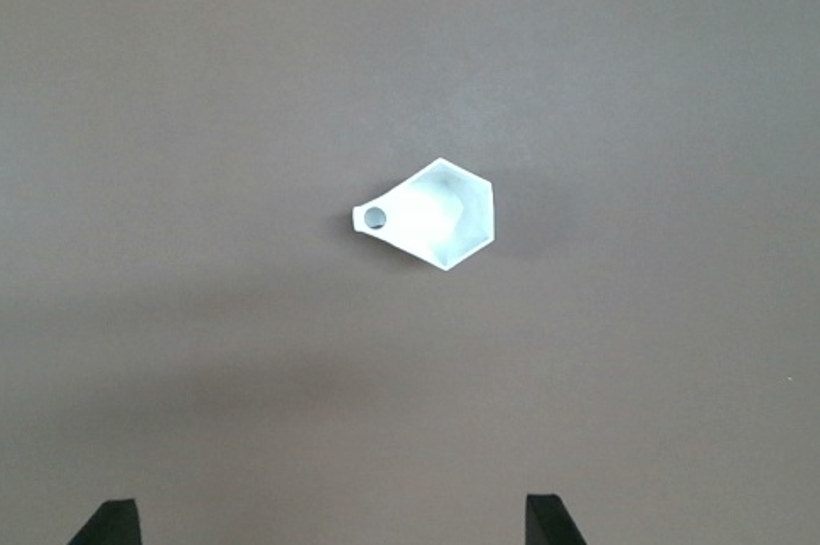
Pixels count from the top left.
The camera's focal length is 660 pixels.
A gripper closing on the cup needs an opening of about 0.10m.
